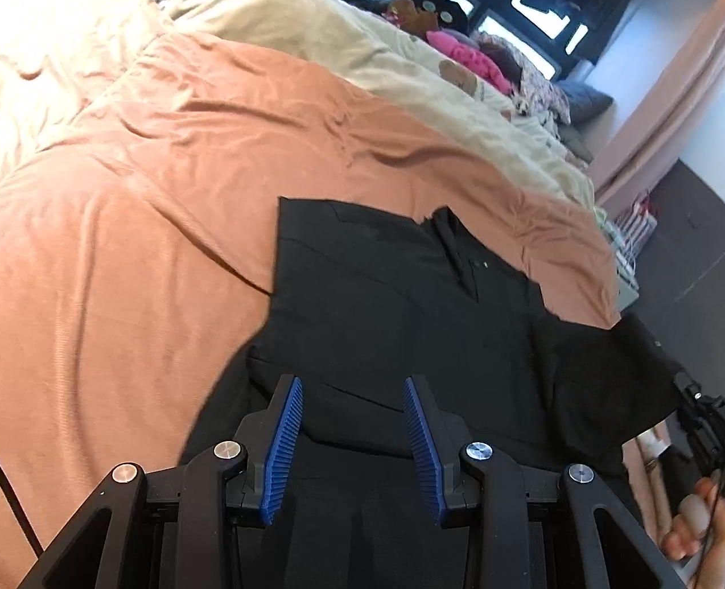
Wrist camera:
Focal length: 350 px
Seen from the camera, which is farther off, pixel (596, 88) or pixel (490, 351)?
pixel (596, 88)
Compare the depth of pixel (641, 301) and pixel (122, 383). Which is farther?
pixel (641, 301)
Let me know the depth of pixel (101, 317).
194 millimetres
